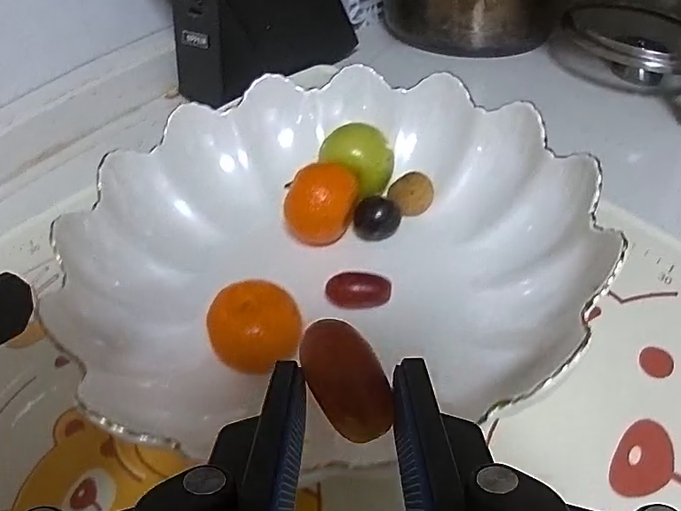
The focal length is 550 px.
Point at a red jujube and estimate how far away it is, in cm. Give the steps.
Pixel: (346, 390)
Edge pixels: (317, 320), (376, 438)
Size in the image = sqrt((376 - 317)**2 + (438 - 320)**2) = 132 px
Actual size ~ 3.1 cm
Depth = focal length * actual size / size in the image = 550 * 3.1 / 132 = 12.9 cm
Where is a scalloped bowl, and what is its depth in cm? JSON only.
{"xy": [162, 190], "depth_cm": 33.3}
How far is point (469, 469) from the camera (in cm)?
8.5
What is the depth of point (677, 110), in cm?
43.9
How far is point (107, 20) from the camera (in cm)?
46.6
